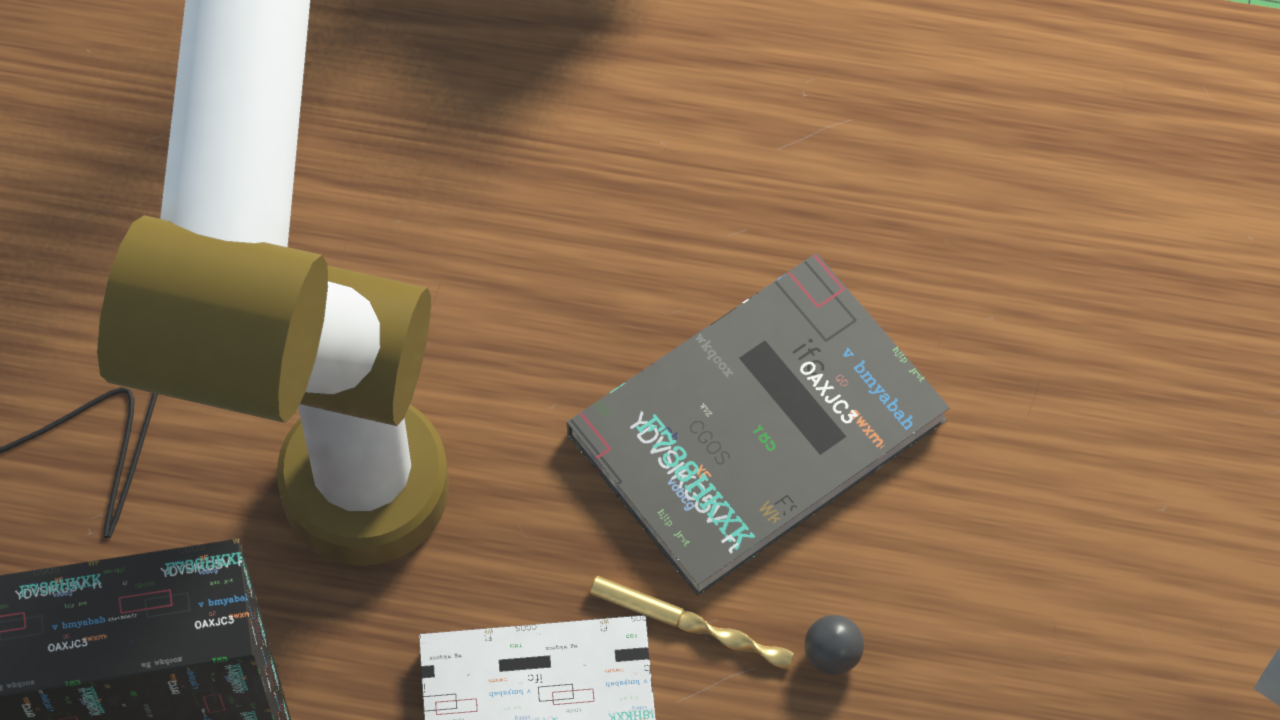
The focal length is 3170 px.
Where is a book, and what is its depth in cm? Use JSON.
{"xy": [757, 423], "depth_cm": 177.3}
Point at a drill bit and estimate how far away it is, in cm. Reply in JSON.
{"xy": [685, 620], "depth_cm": 173.5}
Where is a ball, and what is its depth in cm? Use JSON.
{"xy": [834, 644], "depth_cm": 170.4}
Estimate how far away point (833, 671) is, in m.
1.71
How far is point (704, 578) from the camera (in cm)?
173.4
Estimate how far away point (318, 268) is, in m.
1.31
